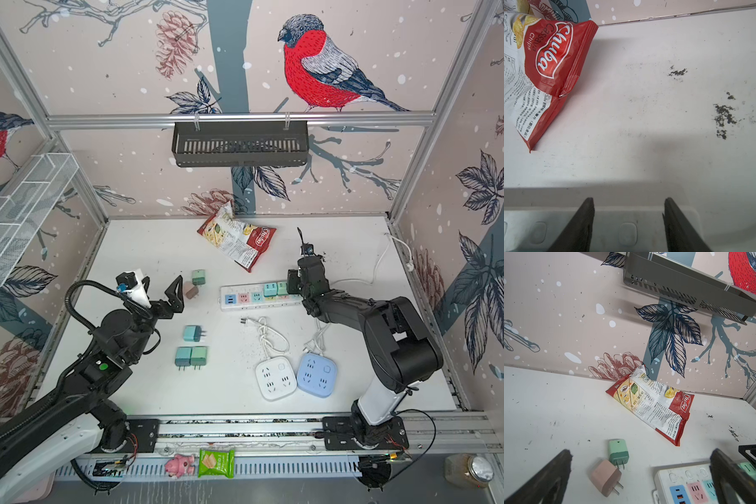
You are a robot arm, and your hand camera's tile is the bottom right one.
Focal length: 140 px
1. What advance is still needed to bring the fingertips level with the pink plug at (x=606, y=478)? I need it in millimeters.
96 mm.
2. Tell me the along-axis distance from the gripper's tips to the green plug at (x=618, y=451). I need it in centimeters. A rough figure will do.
15 cm more.
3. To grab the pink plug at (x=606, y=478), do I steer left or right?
The pink plug at (x=606, y=478)? left.
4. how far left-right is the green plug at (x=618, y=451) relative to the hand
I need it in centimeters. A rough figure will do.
It comes to 5 cm to the left.
